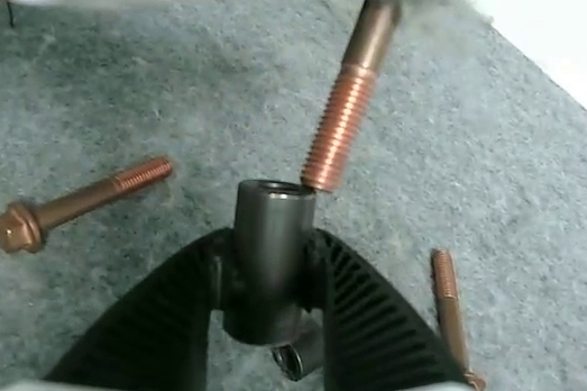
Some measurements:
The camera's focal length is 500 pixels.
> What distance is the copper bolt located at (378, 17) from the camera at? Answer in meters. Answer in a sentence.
The copper bolt located at (378, 17) has a depth from the camera of 0.114m.
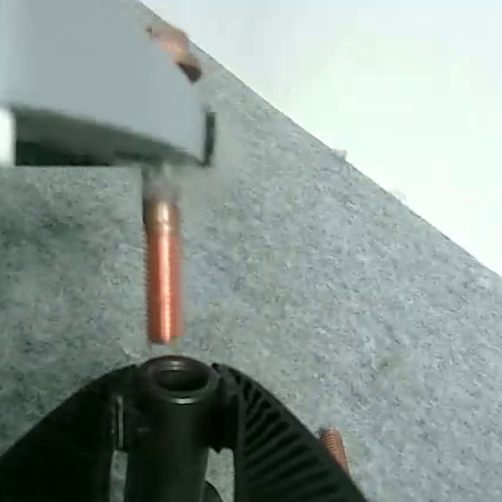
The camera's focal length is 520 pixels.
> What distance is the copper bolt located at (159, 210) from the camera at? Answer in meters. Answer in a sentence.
The copper bolt located at (159, 210) has a depth from the camera of 0.121m.
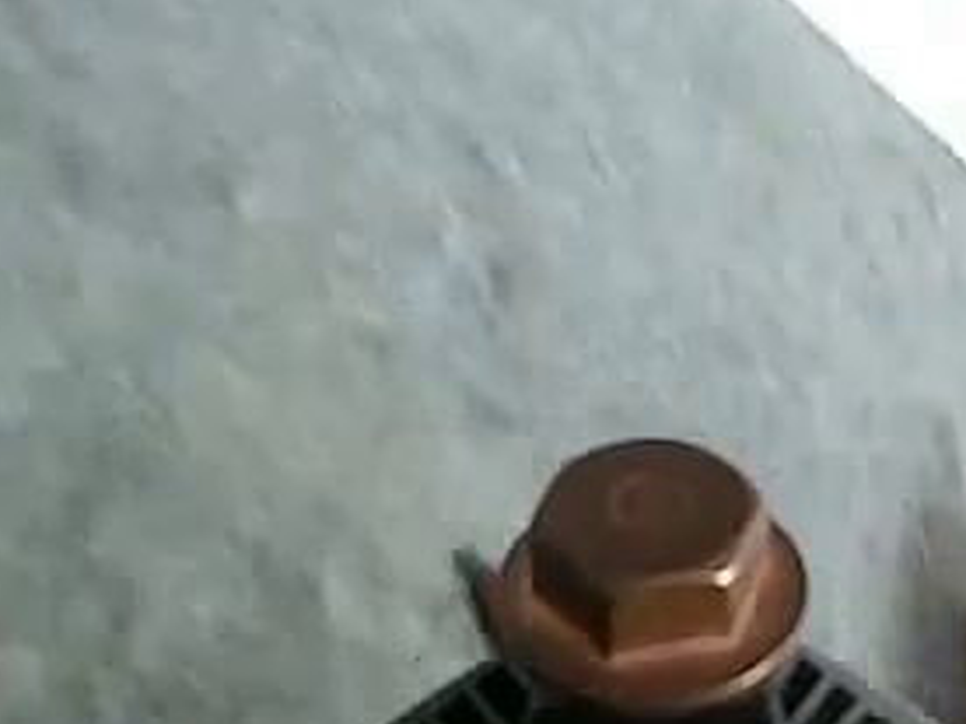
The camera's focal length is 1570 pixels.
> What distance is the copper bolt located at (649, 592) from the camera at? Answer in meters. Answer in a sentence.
The copper bolt located at (649, 592) has a depth from the camera of 0.105m.
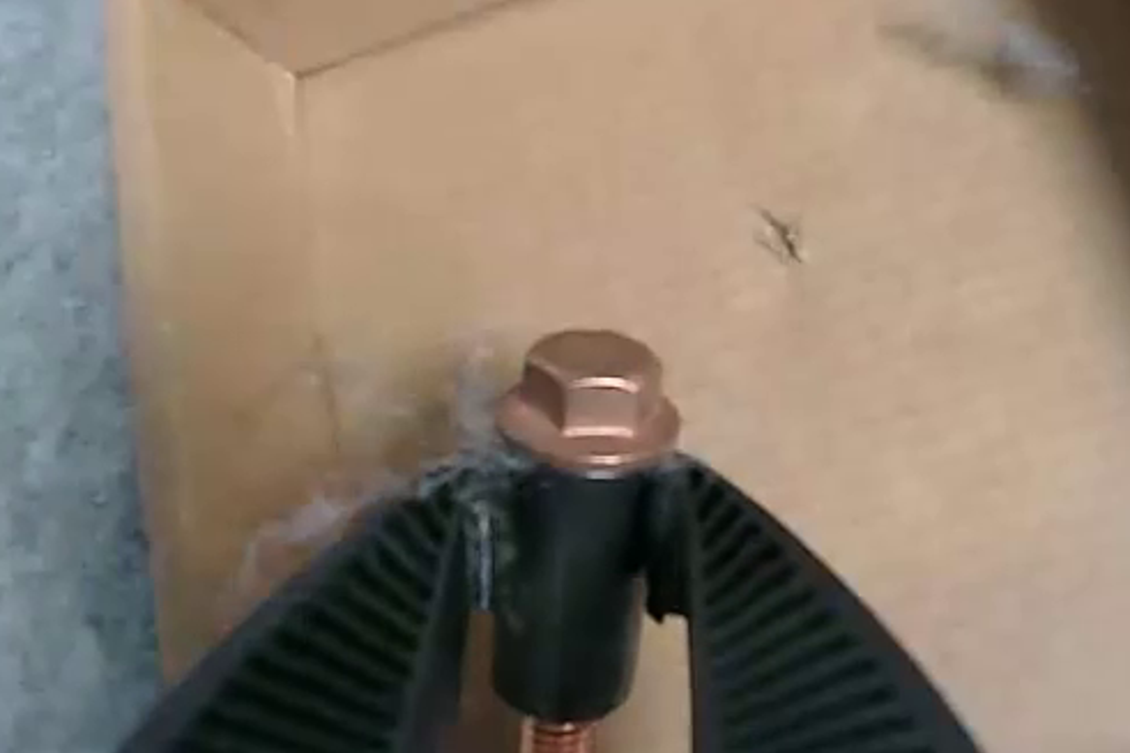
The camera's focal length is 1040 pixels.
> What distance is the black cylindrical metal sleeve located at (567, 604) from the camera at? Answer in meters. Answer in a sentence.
The black cylindrical metal sleeve located at (567, 604) has a depth from the camera of 0.119m.
